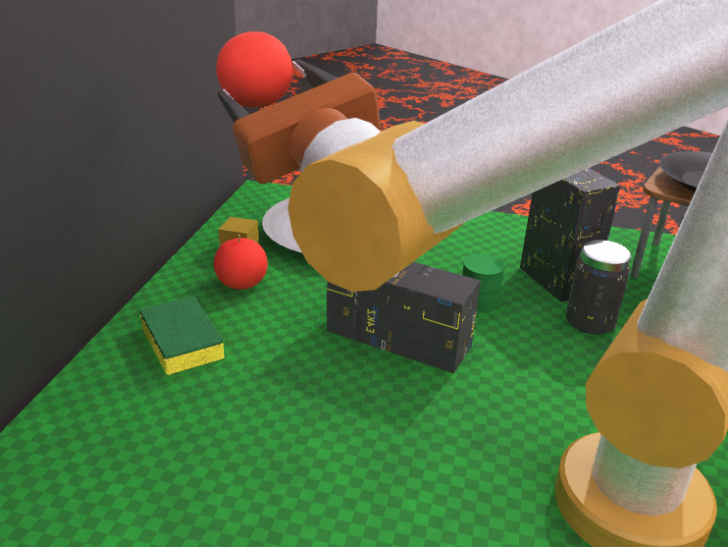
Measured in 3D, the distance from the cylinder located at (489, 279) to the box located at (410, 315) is 15cm.
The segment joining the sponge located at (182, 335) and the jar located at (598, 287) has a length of 51cm.
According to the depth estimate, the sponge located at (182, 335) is 84cm from the camera.
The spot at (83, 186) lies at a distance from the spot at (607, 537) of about 66cm.
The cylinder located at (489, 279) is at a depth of 93cm.
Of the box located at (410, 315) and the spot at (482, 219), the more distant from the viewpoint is the spot at (482, 219).
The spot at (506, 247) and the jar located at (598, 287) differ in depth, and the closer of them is the jar located at (598, 287).
